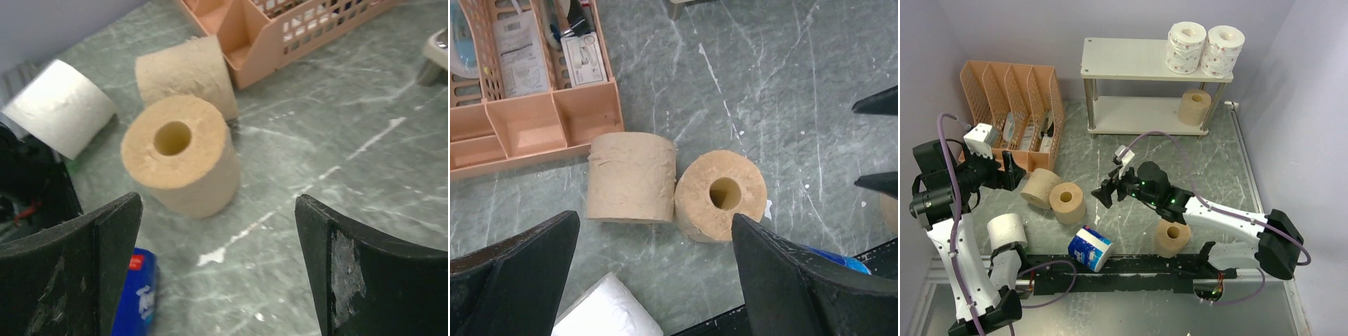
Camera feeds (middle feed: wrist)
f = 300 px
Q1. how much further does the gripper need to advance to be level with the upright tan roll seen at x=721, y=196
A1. 0.165 m

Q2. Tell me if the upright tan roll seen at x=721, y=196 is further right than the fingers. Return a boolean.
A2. True

